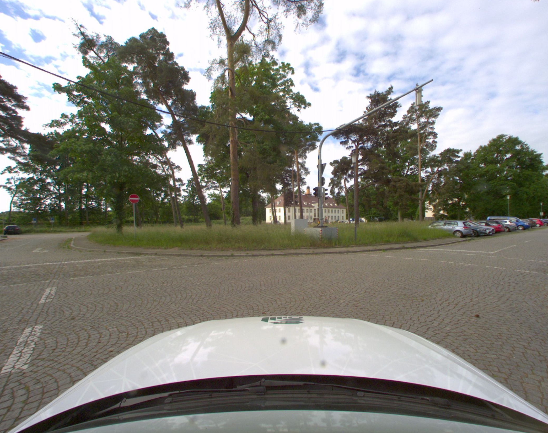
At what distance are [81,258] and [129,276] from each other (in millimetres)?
6269

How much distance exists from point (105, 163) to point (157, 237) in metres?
6.08

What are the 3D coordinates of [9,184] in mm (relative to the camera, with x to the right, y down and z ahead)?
(-73580, -8852, 72364)

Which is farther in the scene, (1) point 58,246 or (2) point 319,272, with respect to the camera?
(1) point 58,246

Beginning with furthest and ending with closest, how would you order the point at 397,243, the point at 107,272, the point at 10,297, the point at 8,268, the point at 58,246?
the point at 58,246, the point at 397,243, the point at 8,268, the point at 107,272, the point at 10,297

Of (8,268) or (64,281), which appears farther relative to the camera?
(8,268)

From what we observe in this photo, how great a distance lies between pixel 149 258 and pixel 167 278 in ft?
17.9

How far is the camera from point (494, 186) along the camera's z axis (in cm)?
7265

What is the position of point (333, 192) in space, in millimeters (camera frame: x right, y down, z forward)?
(18531, -7361, 78345)

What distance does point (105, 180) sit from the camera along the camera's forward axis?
19.4 meters

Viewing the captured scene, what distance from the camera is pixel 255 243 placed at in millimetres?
14128

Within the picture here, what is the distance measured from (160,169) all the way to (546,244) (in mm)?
54890

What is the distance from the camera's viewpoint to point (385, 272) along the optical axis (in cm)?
721

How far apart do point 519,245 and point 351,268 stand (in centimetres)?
1281

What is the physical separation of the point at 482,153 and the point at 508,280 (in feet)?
307

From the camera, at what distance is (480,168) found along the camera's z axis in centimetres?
7639

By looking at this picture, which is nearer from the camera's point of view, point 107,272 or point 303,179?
point 107,272

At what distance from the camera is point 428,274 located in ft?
22.5

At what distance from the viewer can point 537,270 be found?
7.40 meters

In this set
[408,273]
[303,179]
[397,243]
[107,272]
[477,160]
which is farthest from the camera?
[477,160]

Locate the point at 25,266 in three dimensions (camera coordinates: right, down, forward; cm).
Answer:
(-927, 186, 966)

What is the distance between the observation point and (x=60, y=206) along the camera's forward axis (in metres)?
79.5

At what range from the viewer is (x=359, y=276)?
6858 millimetres
